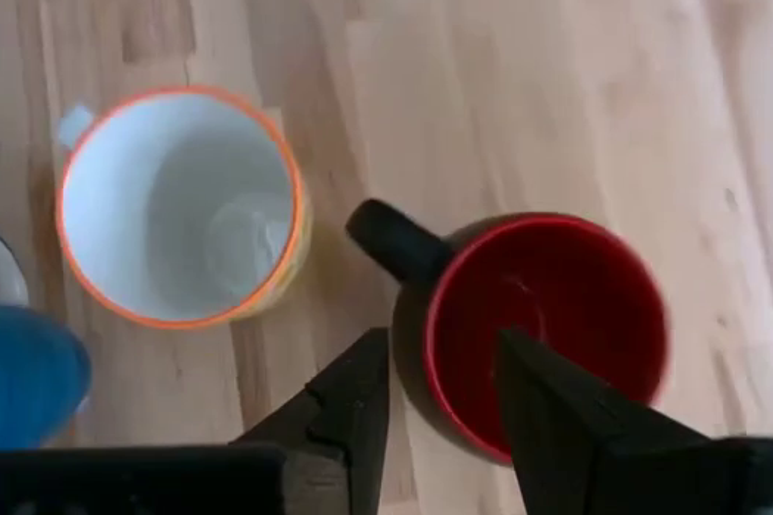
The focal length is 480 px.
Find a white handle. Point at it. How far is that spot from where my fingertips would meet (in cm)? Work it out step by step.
Where the fingertips would meet: pixel (448, 347), depth ≈ 10.9 cm
White handle: pixel (77, 119), depth ≈ 18.2 cm
Ahead = object depth - fingertip depth = 18.2 - 10.9 = 7.3 cm
Right of the fingertips ≈ -13.5 cm
Down from the fingertips ≈ -7.5 cm
Distance = √(ahead² + right² + down²) = √(7.3² + (-13.5)² + (-7.5)²) = 17.1 cm
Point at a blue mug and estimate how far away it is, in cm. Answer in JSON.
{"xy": [5, 361], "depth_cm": 18.5}
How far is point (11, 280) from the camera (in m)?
0.232
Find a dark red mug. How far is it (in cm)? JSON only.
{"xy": [535, 272], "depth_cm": 24.6}
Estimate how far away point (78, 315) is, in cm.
26.3
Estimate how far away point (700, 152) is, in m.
0.285
